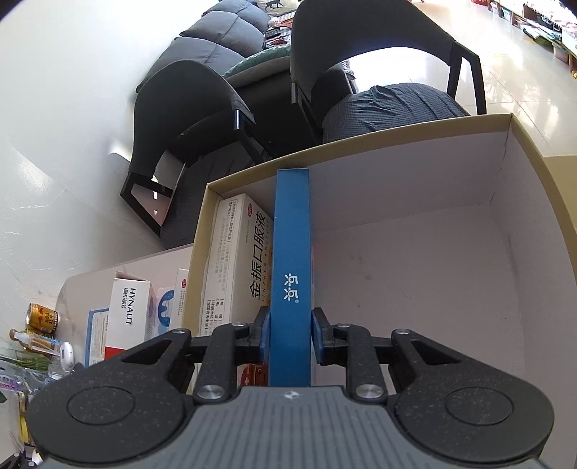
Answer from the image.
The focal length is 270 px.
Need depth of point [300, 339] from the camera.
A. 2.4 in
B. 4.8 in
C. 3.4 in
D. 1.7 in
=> B. 4.8 in
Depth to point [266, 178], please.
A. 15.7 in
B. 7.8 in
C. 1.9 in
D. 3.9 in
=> B. 7.8 in
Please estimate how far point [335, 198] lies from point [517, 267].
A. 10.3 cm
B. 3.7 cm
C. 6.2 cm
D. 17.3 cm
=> D. 17.3 cm
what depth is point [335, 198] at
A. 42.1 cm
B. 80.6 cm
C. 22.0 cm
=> C. 22.0 cm
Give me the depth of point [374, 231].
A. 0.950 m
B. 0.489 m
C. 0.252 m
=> C. 0.252 m
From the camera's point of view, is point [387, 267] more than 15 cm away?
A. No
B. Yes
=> B. Yes
